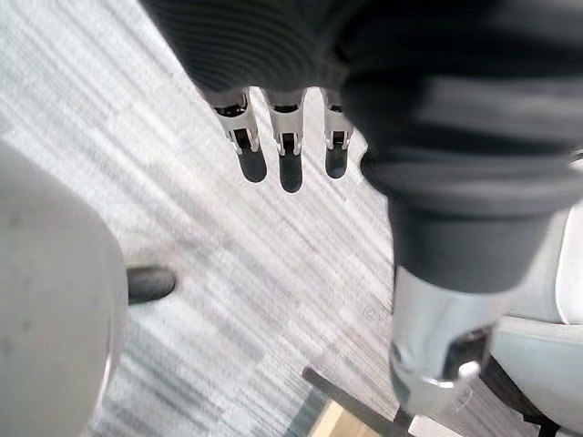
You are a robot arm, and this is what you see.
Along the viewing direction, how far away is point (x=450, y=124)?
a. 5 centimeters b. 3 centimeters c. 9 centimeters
a

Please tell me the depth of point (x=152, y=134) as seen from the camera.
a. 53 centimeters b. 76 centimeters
a

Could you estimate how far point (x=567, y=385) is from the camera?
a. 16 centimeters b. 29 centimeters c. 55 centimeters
c

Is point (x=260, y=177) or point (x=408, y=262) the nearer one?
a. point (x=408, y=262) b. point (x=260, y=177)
a

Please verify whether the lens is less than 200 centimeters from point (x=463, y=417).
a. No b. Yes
b

